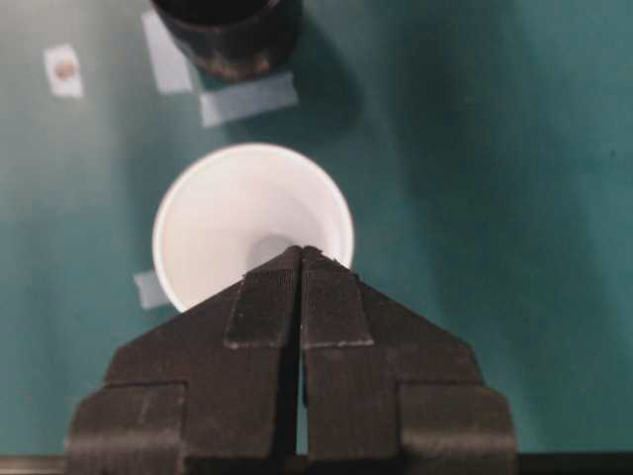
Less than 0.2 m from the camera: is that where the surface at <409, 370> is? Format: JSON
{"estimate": true}
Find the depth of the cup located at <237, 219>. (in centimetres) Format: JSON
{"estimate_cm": 30.6}
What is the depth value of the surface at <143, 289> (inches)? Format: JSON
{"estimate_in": 12.9}
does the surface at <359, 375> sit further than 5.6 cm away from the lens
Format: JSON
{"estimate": true}
